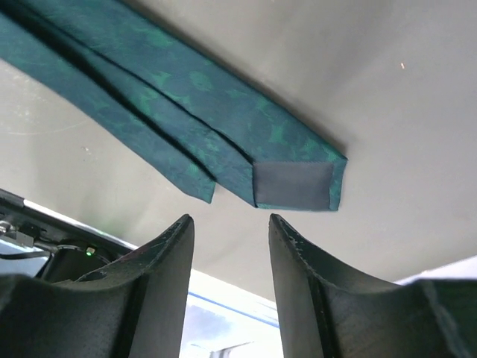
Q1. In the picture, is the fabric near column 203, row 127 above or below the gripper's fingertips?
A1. Above.

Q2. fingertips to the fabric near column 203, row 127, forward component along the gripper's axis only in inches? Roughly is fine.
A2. Roughly 2 in.

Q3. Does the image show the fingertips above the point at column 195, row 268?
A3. Yes.

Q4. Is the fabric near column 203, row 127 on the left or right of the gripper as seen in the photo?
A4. Left.

